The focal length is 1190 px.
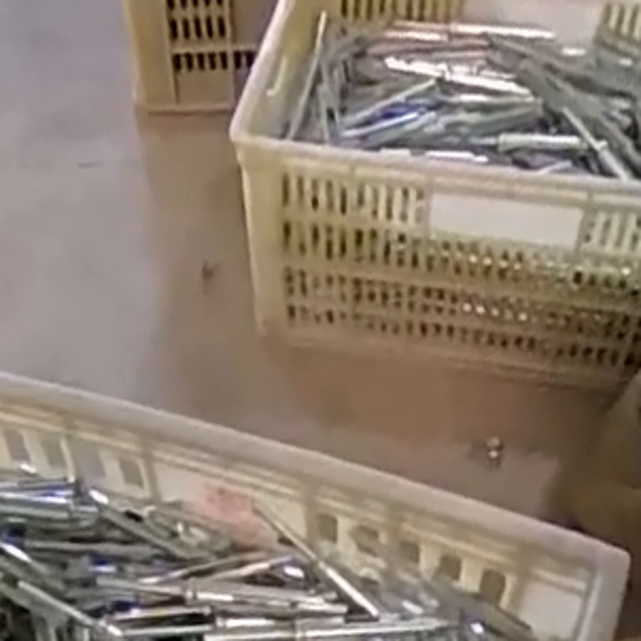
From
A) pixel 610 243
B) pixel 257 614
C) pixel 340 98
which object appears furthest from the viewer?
pixel 340 98

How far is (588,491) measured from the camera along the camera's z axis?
1048mm

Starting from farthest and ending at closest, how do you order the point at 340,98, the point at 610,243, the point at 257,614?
the point at 340,98 > the point at 610,243 > the point at 257,614

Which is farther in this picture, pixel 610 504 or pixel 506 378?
pixel 506 378

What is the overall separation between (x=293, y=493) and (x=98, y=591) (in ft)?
0.454

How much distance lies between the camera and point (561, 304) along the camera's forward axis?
41.79 inches

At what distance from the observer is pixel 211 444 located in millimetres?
728

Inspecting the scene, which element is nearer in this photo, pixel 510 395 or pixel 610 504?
pixel 610 504

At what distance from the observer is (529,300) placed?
3.486ft

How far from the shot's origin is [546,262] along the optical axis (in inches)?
40.29

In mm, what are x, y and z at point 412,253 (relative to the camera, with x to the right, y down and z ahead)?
(80, -58, 1037)

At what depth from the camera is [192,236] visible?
1.424 m

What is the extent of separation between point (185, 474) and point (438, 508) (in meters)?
0.169

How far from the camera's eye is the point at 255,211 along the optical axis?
3.331 ft

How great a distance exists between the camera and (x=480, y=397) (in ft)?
3.835

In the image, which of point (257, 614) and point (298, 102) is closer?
point (257, 614)

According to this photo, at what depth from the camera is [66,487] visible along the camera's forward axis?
2.518 ft

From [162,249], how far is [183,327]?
108 mm

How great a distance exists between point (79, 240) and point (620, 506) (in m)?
0.803

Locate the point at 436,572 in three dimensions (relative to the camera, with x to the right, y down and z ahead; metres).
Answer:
(0.072, 0.156, 0.729)

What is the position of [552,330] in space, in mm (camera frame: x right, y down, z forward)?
(213, 9, 1089)

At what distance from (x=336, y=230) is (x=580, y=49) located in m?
0.323

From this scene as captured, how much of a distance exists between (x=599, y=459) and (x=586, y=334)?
11.8 centimetres
